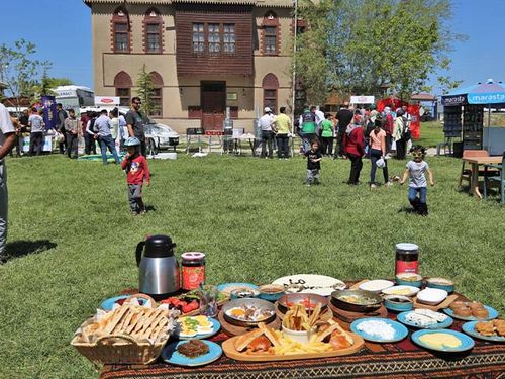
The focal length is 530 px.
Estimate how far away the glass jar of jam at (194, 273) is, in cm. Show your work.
Edge pixels: (192, 251), (192, 290)
Physical size ≈ 24.1 cm
Size in pixels = 290 − 251 = 39 px
Depth = focal length × physical size ÷ size in pixels = 530 × 24.1 ÷ 39 = 327.5 cm
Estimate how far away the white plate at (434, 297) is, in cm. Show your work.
Edge pixels: (417, 293), (446, 298)
Physical size ≈ 17.8 cm
Size in pixels = √((446 − 417)² + (298 − 293)²) = 29 px
Depth = focal length × physical size ÷ size in pixels = 530 × 17.8 ÷ 29 = 325.3 cm
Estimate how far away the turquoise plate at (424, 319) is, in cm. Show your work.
Edge pixels: (396, 319), (453, 319)
Physical size ≈ 30.0 cm
Size in pixels = 453 − 396 = 57 px
Depth = focal length × physical size ÷ size in pixels = 530 × 30.0 ÷ 57 = 278.9 cm
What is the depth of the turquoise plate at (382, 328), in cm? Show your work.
Edge pixels: (349, 328), (408, 332)
Physical size ≈ 30.2 cm
Size in pixels = √((408 − 349)² + (332 − 328)²) = 59 px
Depth = focal length × physical size ÷ size in pixels = 530 × 30.2 ÷ 59 = 271.3 cm
